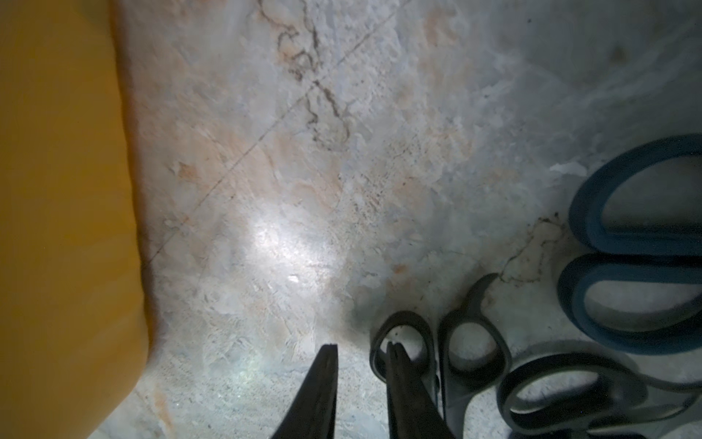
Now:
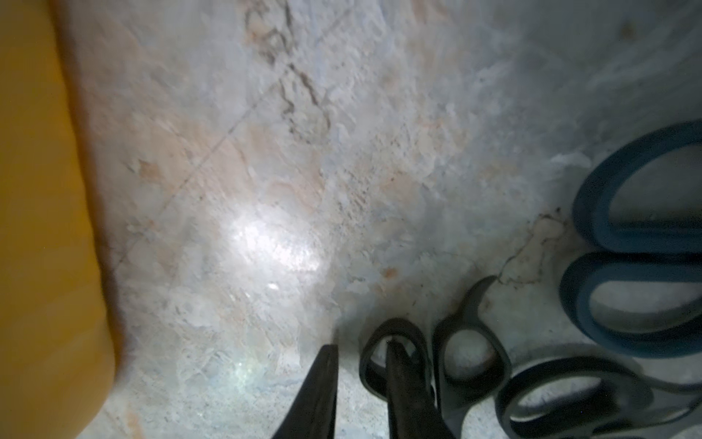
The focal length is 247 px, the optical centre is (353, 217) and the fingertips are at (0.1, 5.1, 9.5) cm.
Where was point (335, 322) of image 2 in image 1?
[349, 314]
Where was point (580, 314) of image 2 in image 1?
[576, 312]
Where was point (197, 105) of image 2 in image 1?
[233, 115]
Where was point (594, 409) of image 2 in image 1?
[591, 403]
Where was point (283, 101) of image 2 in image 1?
[308, 113]
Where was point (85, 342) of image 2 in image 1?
[123, 326]
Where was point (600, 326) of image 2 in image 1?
[596, 324]
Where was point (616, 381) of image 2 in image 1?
[613, 377]
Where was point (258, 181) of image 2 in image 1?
[283, 183]
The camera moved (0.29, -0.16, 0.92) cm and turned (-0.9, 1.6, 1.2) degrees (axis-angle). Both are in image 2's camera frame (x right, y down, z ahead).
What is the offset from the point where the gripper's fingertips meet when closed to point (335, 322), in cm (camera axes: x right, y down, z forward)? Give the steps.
In image 1: (349, 314)
Lens distortion: small
Without the rotation = (349, 314) rotated by (0.9, -1.6, -1.2) degrees = (344, 310)
Shift in y = 310 - 322 = -12 px
Pixels from centre = 310 - 217 = 93 px
Depth = (focal length · move down - pixels from centre · move ahead) / shift = (247 · (-0.16) - 93 · 0.92) / (-12) = (-39.52 - 85.56) / (-12) = -125.08 / (-12) = 10.4 cm
Right of the camera ≈ -0.8 cm
Down from the camera ≈ 4.1 cm
From the fingertips = (right, down, depth) - fingertips = (-0.8, 4.1, 10.4) - (0.1, 5.1, 9.5) = (-0.9, -1.0, 0.9) cm
Between the fingers? maybe
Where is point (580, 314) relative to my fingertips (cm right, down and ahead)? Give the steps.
In image 1: (576, 312)
Lens distortion: small
Without the rotation = (576, 312) rotated by (0.9, -1.6, -1.2) degrees = (564, 301)
Shift in x = 564 - 580 = -16 px
Pixels from centre = 564 - 353 = 211 px
Depth = (focal length · move right - pixels from centre · move ahead) / shift = (247 · 0.29 - 211 · 0.92) / (-16) = (71.63 - 194.12) / (-16) = -122.49 / (-16) = 7.7 cm
Right of the camera ≈ 7.1 cm
Down from the camera ≈ 2.8 cm
From the fingertips = (right, down, depth) - fingertips = (7.1, 2.8, 7.7) - (0.1, 5.1, 9.5) = (7.0, -2.3, -1.8) cm
Between the fingers? no
